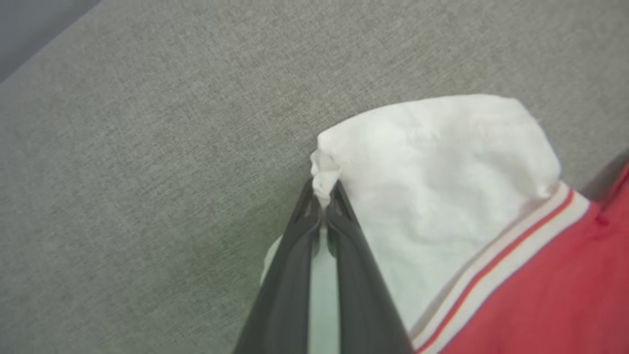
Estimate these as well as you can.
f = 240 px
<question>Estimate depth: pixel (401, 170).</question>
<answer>9.6 cm.</answer>
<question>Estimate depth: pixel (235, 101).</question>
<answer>10.6 cm.</answer>
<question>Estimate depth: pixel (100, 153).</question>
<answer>10.6 cm.</answer>
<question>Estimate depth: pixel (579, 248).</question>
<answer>9.7 cm.</answer>
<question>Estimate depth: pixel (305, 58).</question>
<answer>10.6 cm.</answer>
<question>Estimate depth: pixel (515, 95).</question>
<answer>10.7 cm.</answer>
